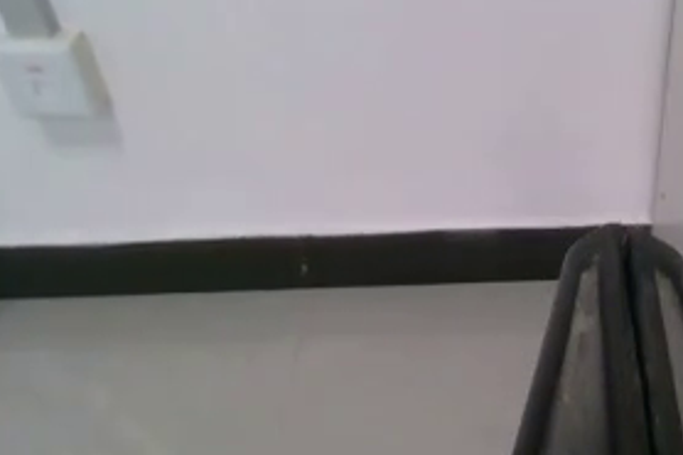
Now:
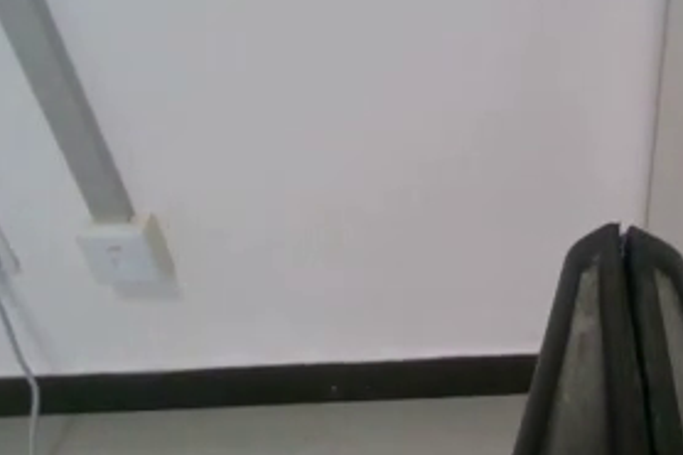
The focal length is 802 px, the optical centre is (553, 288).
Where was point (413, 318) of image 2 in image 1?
[394, 178]
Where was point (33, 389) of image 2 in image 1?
out of view
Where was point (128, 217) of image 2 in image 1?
[51, 31]
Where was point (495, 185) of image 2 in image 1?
out of view
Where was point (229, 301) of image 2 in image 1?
[177, 151]
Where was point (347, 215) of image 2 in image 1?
[313, 35]
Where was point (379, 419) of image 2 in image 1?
[356, 305]
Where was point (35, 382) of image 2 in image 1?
out of view
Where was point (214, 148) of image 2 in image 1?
out of view
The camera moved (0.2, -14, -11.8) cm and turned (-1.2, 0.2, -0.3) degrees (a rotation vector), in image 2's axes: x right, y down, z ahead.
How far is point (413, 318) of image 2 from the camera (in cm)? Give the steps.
In image 1: (394, 178)
Lens distortion: small
Corrected for the turn = (394, 178) rotated by (1.2, -0.2, 0.3) degrees = (391, 160)
Shift in y = 160 − 318 = -158 px
Pixels from centre = 160 − 288 = -128 px
Depth = (focal length × move down − pixels from centre × move ahead) ÷ shift = (802 × (-14) − (-128) × (-11.8)) ÷ (-158) = (-11228 − 1510.4) ÷ (-158) = -12738.4 ÷ (-158) = 80.6 cm
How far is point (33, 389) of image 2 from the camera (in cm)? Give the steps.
In image 1: out of view, so can't triangulate
Estimated depth ≈ 81.3 cm
